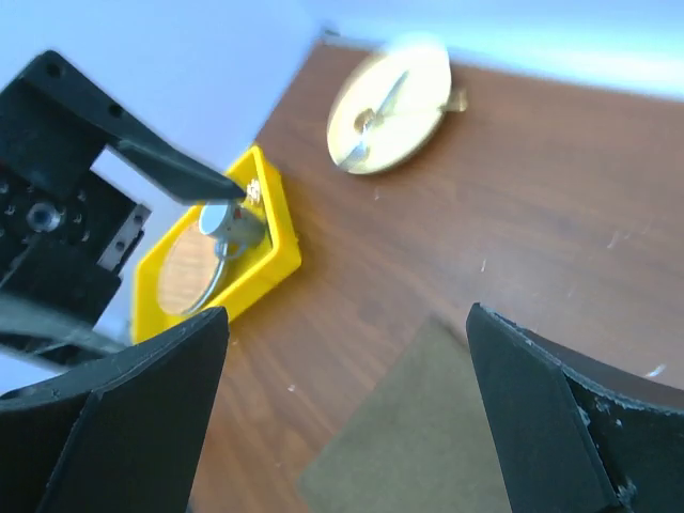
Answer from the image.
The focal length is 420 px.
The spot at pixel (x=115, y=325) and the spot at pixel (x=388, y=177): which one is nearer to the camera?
spot at pixel (x=388, y=177)
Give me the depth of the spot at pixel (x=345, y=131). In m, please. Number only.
0.621
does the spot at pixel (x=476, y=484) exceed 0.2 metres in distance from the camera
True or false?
True.
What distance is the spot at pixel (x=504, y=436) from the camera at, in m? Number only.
0.116
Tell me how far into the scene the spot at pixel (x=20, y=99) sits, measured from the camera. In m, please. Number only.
0.207
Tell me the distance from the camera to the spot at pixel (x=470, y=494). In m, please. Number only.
0.356
